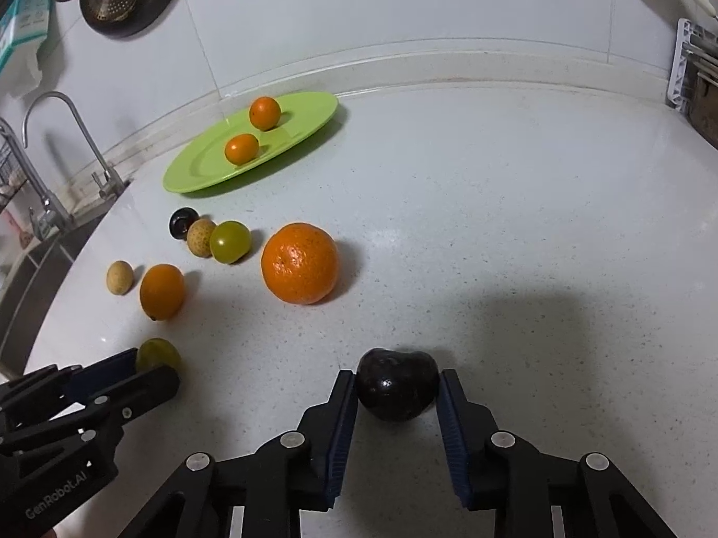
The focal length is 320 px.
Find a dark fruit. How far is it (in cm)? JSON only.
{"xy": [396, 384], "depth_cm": 10.6}
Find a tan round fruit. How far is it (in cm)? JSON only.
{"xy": [198, 233], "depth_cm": 19.0}
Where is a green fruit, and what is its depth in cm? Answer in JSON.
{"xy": [230, 241], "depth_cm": 17.9}
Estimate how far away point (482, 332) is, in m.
0.141
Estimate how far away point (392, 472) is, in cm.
10.9
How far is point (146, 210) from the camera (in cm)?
28.3
